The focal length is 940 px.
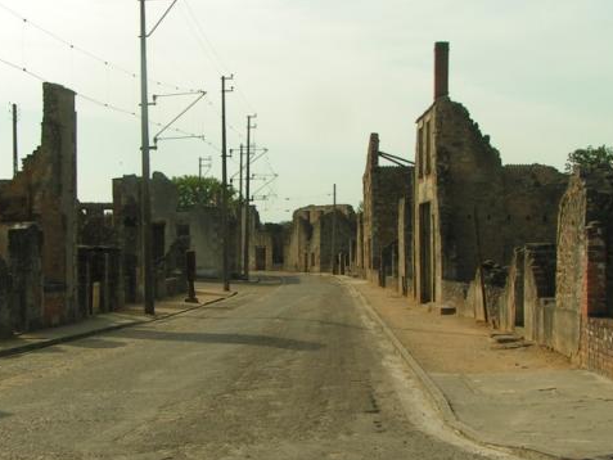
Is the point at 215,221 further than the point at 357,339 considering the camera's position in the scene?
Yes

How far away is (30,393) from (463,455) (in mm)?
6553

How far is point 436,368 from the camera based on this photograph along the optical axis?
16.0 m

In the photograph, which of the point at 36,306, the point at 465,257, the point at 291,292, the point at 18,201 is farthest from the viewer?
the point at 291,292

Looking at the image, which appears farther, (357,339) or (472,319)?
(472,319)

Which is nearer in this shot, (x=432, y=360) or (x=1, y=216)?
(x=432, y=360)

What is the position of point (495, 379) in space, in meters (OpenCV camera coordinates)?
(2.84, 2.26, 14.31)

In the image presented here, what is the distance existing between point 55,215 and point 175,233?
36.2 m

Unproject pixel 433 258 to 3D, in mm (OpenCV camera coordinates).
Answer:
(4810, 1105, 36089)

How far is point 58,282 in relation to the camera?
2665cm

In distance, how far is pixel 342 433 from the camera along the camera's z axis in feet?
32.4

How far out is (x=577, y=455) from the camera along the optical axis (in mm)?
8448

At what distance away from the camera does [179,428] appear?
10.00 metres

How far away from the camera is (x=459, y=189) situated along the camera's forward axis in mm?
34676

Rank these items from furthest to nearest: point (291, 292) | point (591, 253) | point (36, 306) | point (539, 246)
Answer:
point (291, 292)
point (36, 306)
point (539, 246)
point (591, 253)

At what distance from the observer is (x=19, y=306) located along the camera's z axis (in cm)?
2315

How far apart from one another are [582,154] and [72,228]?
4356 centimetres

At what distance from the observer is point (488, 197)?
114ft

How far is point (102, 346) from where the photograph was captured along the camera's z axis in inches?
816

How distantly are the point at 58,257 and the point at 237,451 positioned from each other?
1979 cm

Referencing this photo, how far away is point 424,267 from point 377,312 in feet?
20.9

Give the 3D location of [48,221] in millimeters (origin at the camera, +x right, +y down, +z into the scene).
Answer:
(-7639, -249, 27622)

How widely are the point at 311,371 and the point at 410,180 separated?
162 ft
